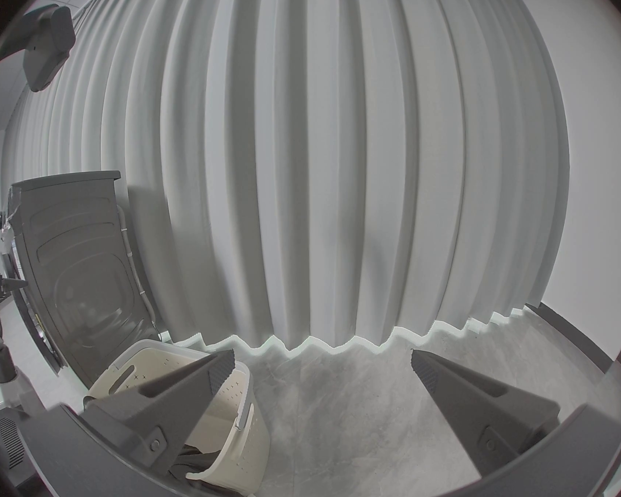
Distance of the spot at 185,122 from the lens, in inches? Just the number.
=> 22.4
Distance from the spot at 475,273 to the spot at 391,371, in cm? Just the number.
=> 58.4
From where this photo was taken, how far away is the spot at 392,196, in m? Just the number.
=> 0.615
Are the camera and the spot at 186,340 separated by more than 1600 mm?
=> no
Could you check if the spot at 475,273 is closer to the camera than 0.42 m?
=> no
